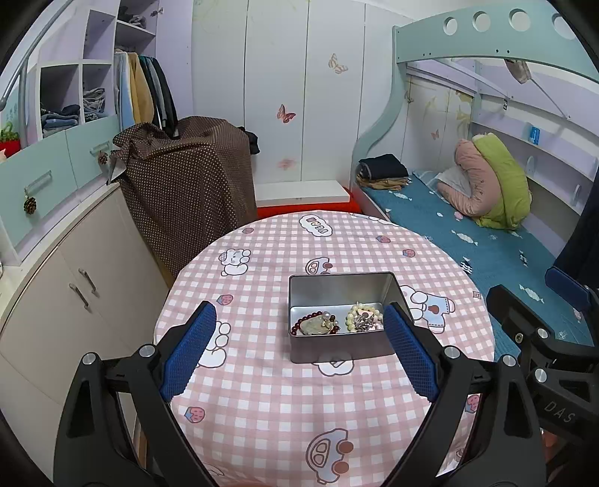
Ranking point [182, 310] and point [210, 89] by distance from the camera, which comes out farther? Point [210, 89].
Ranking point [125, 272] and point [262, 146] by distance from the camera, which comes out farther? Point [262, 146].
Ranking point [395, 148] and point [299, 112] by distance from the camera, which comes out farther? Point [395, 148].
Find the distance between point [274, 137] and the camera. 1.43m.
